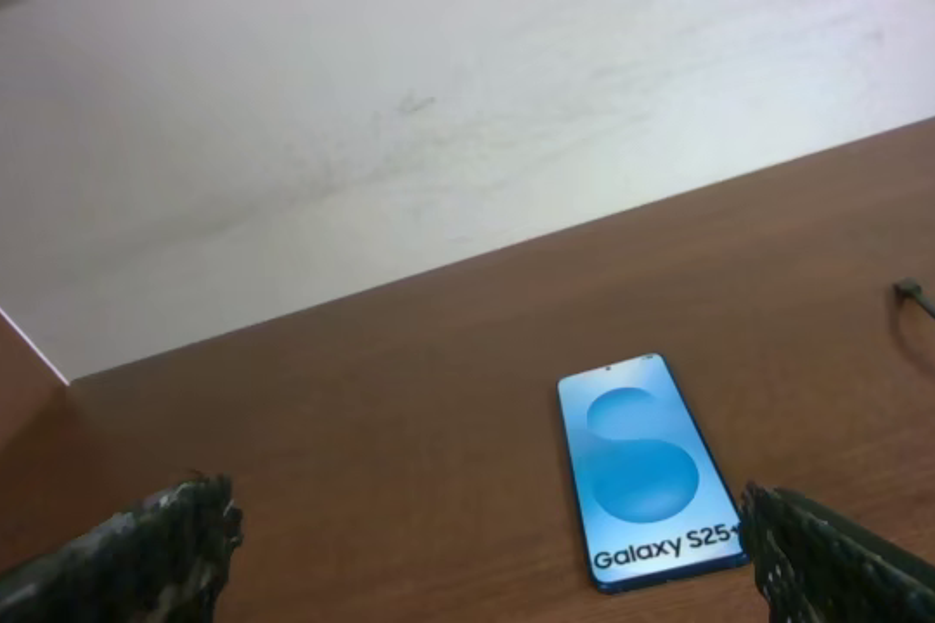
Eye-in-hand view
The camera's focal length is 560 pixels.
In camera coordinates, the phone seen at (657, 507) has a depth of 28.8 centimeters.
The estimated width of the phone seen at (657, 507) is 7.5 centimeters.
